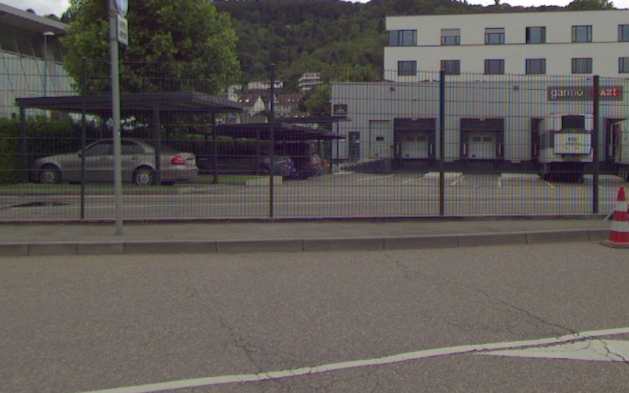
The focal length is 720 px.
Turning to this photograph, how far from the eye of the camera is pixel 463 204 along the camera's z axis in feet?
42.2

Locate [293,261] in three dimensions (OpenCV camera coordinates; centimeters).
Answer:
(-21, 64, 759)

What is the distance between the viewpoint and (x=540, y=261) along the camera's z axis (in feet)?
25.6

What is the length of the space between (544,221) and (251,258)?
4.25 meters

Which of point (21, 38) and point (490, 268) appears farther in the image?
point (21, 38)

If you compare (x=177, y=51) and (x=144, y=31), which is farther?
(x=177, y=51)

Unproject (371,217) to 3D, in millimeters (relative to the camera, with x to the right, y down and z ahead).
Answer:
(804, 275, 10241)

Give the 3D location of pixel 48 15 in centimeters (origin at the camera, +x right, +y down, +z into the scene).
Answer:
(-1809, -1186, 4949)

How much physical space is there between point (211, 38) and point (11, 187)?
10702 millimetres

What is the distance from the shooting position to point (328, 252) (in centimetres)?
821

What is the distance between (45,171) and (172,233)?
46.4 ft

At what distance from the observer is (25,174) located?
869 inches

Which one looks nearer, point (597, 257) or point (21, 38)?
point (597, 257)

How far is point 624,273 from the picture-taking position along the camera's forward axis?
23.9 feet

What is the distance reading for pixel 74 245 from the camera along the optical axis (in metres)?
8.13

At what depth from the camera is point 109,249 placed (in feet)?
26.3

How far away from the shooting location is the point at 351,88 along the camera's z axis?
59397mm

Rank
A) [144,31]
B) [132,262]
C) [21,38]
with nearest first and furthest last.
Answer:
[132,262], [144,31], [21,38]

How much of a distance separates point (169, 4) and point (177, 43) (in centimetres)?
143

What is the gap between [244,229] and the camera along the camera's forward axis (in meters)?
8.68

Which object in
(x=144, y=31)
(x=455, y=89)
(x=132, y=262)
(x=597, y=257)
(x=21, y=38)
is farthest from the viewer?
(x=455, y=89)

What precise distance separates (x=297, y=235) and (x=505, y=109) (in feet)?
167

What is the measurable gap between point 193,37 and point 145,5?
2217 mm
